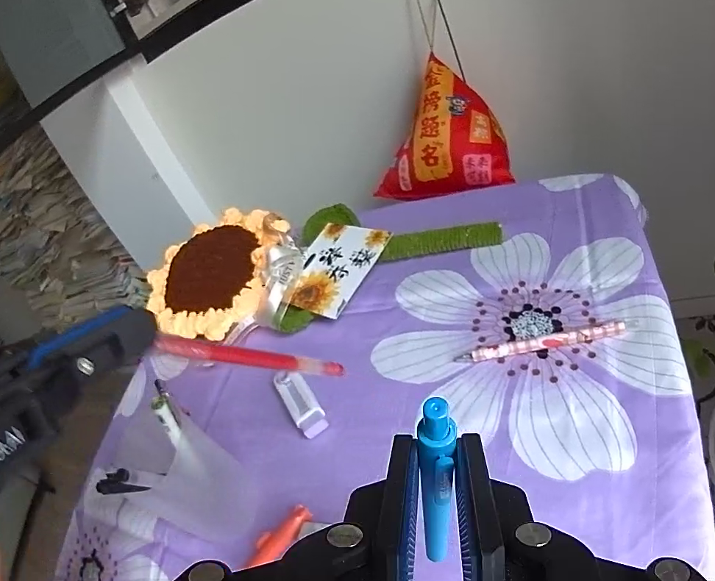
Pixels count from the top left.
Which one is less deep in the scene, the spot at pixel column 264, row 107 or the spot at pixel column 582, row 70? Answer: spot at pixel column 582, row 70
The spot at pixel column 572, row 468 nearer to the lens than the spot at pixel column 140, row 376? True or false? Answer: True.
How much distance separates the camera from the spot at pixel column 243, row 221 in millimeters? Digits only. Answer: 569
How far into the scene is the spot at pixel column 421, row 187, counting from the camera in millimeters? Digits only. Answer: 582
